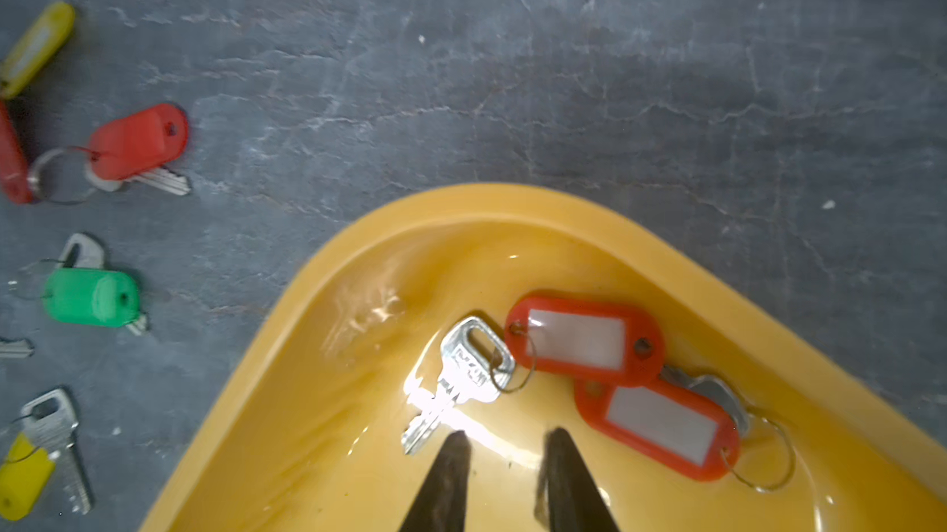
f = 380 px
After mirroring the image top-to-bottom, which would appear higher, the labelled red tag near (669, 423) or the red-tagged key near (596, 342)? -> the labelled red tag
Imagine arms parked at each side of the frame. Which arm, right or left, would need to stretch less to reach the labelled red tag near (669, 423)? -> right
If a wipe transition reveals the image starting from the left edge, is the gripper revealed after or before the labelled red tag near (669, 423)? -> before
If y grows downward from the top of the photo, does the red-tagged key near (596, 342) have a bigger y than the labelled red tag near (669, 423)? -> no
